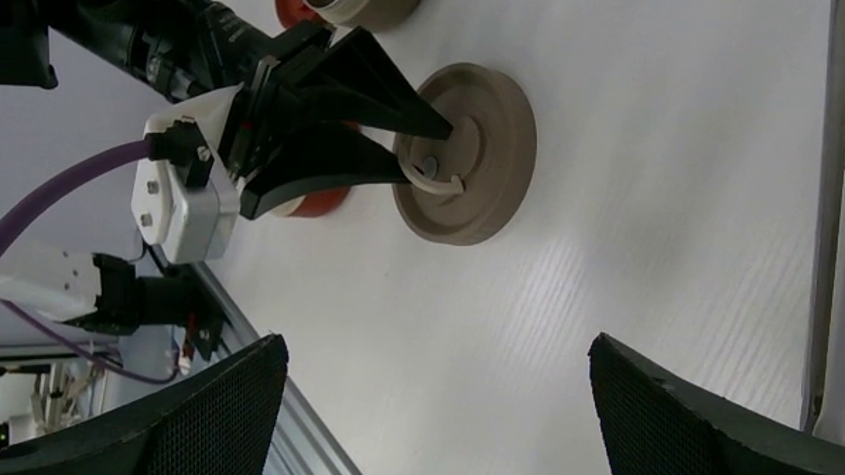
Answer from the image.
46 cm forward along the gripper axis — would that still leave it short of the lid at pixel 471,177? (Y/N) Answer: N
What direction, left or right, puts the gripper in line with the lid at pixel 471,177? Use a full sentence. Answer: For alignment with the lid at pixel 471,177, the direction of travel is right.
